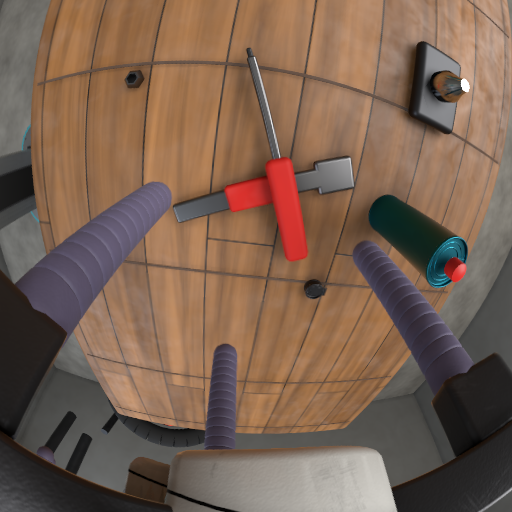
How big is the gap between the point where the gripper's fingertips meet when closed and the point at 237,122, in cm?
19.8

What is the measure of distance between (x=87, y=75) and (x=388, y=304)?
15.26 inches

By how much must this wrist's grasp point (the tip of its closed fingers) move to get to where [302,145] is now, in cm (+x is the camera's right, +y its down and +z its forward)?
(5.8, -14.1, 12.6)

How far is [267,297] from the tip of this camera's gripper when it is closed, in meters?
0.24

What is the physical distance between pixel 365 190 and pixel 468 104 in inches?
9.51

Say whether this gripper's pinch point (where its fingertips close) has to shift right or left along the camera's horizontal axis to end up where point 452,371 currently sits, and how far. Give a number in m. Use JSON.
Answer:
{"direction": "right", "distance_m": 0.062}

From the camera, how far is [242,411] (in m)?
0.56

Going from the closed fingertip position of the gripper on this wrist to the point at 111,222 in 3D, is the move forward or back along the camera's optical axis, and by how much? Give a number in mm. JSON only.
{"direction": "back", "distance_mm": 78}

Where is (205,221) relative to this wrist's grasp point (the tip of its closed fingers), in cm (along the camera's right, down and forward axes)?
(-6.2, -5.4, 16.9)

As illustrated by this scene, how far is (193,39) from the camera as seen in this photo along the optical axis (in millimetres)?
198

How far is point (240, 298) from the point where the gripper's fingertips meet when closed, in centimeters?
23.7

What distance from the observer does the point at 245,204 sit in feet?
0.94

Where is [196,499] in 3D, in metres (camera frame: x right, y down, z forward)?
(-0.009, 0.037, 0.024)

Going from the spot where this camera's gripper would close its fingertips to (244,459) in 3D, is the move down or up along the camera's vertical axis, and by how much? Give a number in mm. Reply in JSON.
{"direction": "down", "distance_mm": 23}

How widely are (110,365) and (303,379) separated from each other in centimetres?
44.5

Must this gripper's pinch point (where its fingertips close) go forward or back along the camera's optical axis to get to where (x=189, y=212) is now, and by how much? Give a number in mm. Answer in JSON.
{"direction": "forward", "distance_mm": 152}

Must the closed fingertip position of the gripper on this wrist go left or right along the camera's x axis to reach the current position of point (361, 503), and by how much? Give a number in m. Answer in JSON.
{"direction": "right", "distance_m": 0.021}

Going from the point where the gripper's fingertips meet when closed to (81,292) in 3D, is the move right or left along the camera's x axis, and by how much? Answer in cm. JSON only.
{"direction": "left", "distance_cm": 3.5}

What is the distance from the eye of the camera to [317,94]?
0.774 ft

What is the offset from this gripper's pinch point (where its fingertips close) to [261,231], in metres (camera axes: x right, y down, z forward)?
(0.010, -0.042, 0.178)
